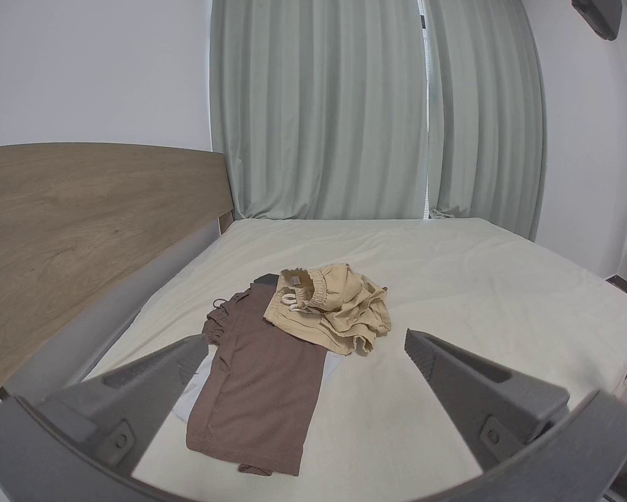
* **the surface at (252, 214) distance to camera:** 143.8 cm
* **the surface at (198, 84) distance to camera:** 93.8 cm
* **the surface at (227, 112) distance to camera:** 112.1 cm
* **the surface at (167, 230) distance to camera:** 70.2 cm
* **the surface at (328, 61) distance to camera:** 107.8 cm
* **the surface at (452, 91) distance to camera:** 109.2 cm
